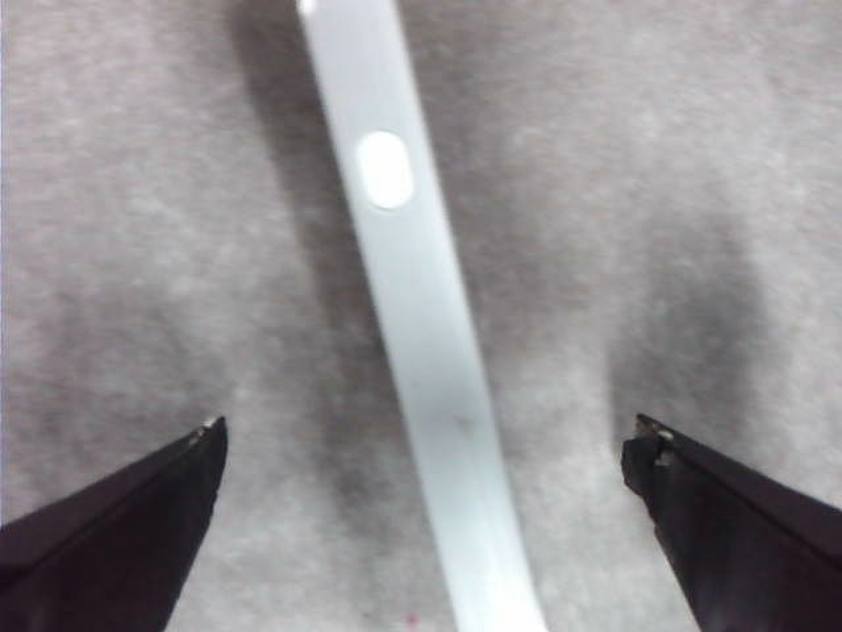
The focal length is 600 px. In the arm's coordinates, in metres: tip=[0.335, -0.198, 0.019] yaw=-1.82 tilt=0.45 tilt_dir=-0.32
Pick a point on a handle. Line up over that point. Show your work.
Handle: at (419, 303)
Spot straight below the gripper: (430, 437)
Gap right in the picture ≈ -0.002 m
Gap up in the picture ≈ 0.029 m
Picture right, in the arm's axes = (cos(yaw), sin(yaw)) = (cos(-1.82), sin(-1.82)) = (-0.247, -0.969)
Picture up, in the arm's axes = (-sin(yaw), cos(yaw)) = (0.969, -0.247)
Move = gap right * picture right + gap up * picture up = -0.002 * (-0.247, -0.969) + 0.029 * (0.969, -0.247) = (0.029, -0.005) m
Goal = tip + move = (0.335, -0.198) + (0.029, -0.005) = (0.364, -0.203) m
Distance to move = sqrt(0.029^2 + (-0.005)^2) = 0.029 m
Already lined up (within 0.02 m)? 0.029 >= 0.02, so no
